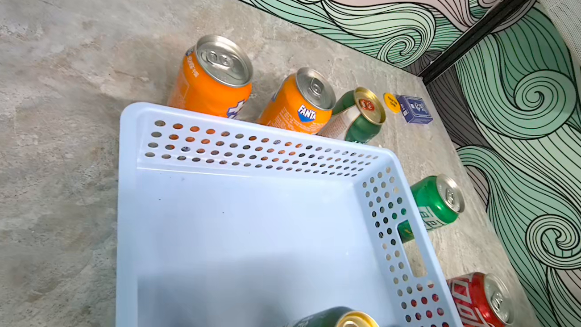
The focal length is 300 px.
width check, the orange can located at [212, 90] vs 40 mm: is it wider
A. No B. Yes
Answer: B
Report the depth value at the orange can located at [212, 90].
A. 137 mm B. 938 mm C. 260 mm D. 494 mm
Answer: C
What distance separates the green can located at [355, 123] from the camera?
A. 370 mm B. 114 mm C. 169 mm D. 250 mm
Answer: A
